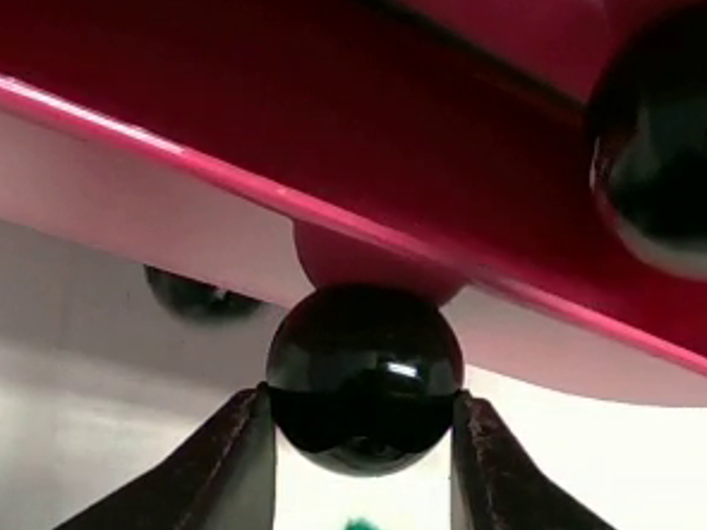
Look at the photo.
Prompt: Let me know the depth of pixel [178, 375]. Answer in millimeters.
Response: I'd say 230 mm.

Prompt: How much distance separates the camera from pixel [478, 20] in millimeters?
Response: Estimated at 114 mm.

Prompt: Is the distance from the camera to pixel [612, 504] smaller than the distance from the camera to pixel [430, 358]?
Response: no

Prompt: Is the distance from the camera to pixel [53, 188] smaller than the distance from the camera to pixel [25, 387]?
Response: yes

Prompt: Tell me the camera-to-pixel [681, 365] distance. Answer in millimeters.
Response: Approximately 167 mm.

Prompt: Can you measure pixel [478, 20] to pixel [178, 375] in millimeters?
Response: The distance is about 141 mm.

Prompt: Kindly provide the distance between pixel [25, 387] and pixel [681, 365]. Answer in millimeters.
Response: Roughly 137 mm in a straight line.

